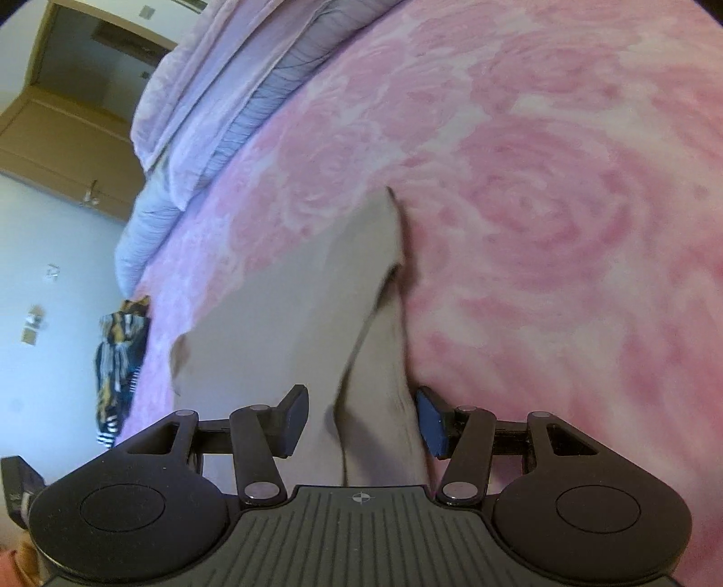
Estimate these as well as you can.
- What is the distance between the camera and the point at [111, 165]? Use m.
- Estimated at 1.883 m.
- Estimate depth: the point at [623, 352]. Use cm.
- It's roughly 9.6 cm from the lens.
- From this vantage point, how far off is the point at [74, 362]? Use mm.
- Maybe 1449 mm.
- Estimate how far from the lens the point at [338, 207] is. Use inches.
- Maybe 10.8 in.
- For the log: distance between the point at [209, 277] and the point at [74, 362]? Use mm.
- Best guess: 1805 mm.
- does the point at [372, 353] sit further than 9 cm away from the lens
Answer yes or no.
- yes
